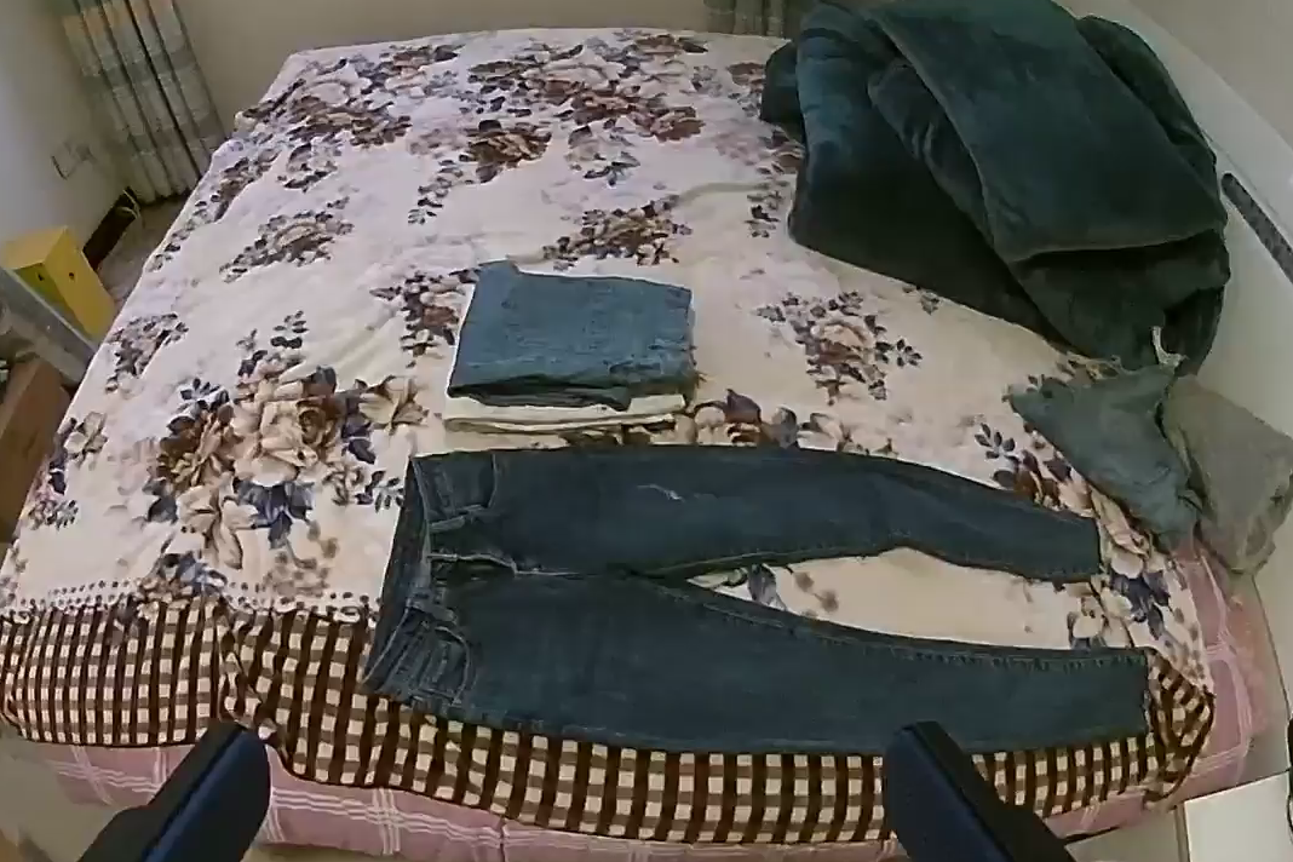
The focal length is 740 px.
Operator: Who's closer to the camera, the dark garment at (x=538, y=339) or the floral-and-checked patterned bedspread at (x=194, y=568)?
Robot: the floral-and-checked patterned bedspread
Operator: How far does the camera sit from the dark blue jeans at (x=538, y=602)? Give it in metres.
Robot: Somewhere near 0.824 metres.
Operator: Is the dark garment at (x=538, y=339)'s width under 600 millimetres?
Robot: Yes
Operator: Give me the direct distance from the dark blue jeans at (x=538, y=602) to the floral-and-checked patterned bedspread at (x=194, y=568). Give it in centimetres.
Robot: Approximately 45.3 centimetres.
